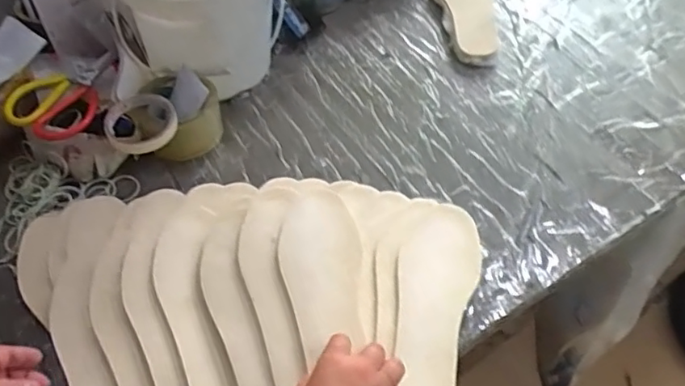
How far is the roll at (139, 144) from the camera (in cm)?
73.4
